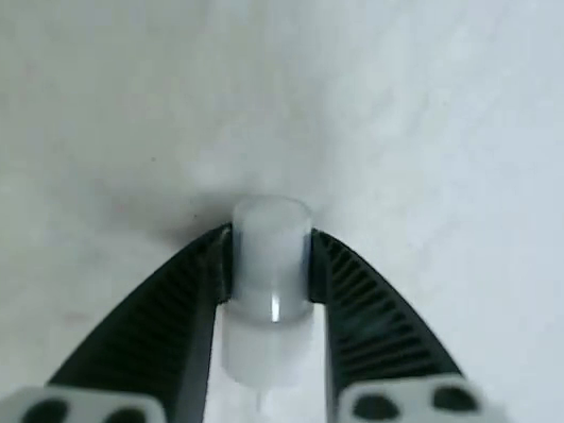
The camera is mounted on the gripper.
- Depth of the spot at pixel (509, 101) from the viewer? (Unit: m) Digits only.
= 0.125
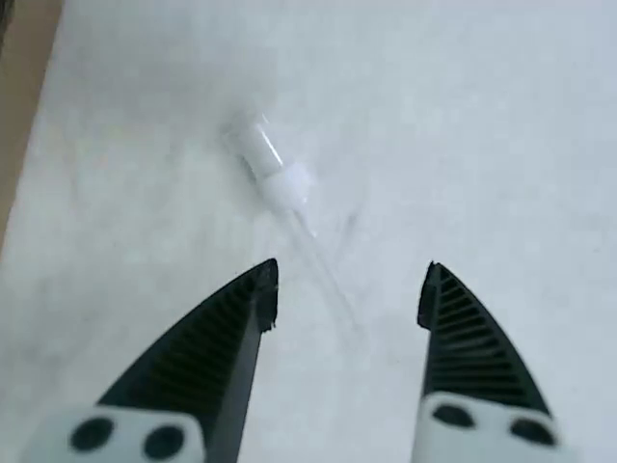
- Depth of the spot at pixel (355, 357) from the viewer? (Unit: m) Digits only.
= 0.224
